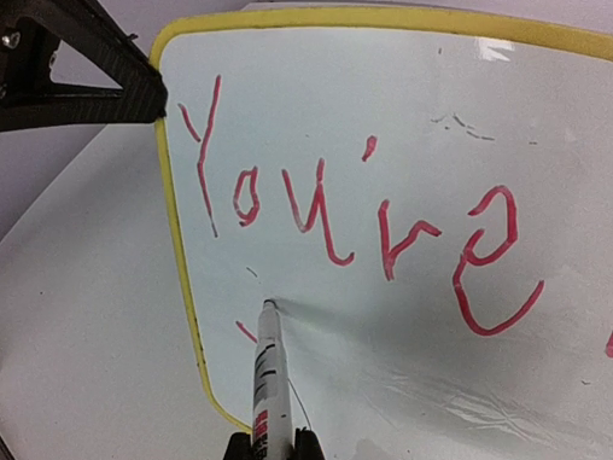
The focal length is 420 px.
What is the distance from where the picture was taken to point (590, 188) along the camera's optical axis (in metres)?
0.081

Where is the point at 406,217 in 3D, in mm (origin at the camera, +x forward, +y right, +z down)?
(112, 27, -3)

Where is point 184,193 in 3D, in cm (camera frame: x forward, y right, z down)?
(16.2, -4.9, -1.5)

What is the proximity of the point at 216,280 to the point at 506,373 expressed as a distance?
12.0 centimetres

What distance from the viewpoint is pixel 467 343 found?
0.383 ft

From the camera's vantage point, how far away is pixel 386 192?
4.41 inches

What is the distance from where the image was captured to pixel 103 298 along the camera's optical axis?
0.333 meters

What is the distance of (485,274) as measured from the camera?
0.345 feet

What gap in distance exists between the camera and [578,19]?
43.9 centimetres

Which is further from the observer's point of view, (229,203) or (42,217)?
(42,217)

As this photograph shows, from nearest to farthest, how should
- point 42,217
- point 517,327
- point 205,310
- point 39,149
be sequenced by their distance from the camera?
point 517,327, point 205,310, point 42,217, point 39,149

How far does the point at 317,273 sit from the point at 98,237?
32.6 centimetres

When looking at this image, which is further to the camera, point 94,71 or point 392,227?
point 94,71

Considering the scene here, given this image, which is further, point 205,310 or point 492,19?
point 205,310

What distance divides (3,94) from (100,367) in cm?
24.0

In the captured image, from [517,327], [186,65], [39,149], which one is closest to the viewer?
[517,327]

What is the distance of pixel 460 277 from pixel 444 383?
4.2 centimetres

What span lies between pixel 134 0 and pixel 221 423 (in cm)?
57.3

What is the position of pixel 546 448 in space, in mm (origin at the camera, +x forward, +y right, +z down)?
(115, 85, 75)

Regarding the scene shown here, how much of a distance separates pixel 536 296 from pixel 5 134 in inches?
22.11

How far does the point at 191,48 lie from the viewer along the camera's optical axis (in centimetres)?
12.8

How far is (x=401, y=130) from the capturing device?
10.3 cm

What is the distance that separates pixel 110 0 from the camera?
482 millimetres
